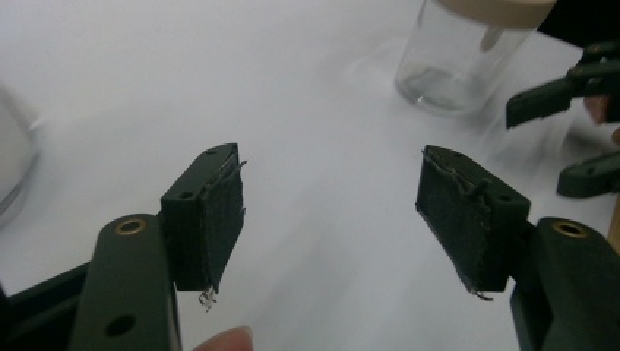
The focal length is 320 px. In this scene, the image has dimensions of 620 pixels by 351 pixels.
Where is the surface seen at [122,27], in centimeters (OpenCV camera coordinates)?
(-17.0, -13.5, 28.6)

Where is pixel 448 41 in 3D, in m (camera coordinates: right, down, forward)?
(0.096, -0.093, 0.220)

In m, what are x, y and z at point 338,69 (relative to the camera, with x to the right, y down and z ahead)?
(0.026, -0.096, 0.286)

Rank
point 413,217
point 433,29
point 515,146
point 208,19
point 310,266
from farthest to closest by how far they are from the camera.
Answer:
point 208,19, point 515,146, point 433,29, point 413,217, point 310,266

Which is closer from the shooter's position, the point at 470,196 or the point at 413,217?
the point at 470,196

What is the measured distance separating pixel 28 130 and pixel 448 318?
26.6 cm

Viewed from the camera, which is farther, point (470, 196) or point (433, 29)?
point (433, 29)

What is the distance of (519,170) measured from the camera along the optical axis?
0.23 meters

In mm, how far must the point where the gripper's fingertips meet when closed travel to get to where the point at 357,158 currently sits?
114

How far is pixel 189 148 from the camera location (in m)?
0.20

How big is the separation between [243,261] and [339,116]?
5.30 inches

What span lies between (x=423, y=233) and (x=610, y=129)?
238mm

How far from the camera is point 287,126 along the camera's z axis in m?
0.23

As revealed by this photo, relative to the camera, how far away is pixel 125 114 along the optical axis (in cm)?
21.6

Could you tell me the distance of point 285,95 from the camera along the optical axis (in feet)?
0.83

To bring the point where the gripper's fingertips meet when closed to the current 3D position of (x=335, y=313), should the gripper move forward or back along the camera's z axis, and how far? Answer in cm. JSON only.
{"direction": "forward", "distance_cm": 4.3}

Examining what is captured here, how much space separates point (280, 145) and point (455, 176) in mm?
144

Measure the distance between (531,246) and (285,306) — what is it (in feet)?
0.36

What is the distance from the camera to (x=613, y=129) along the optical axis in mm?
283

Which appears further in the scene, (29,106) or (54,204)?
(29,106)

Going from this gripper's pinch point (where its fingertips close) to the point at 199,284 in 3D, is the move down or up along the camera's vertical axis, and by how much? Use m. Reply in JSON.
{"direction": "down", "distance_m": 0.032}

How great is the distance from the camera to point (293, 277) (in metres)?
0.16

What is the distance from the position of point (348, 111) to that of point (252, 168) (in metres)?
0.10

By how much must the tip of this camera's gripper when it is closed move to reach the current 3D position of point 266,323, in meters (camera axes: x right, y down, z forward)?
(-0.024, 0.072, 0.036)

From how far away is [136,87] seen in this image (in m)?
0.24

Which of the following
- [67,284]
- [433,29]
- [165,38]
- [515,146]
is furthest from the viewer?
[165,38]

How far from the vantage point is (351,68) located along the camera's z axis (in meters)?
0.29
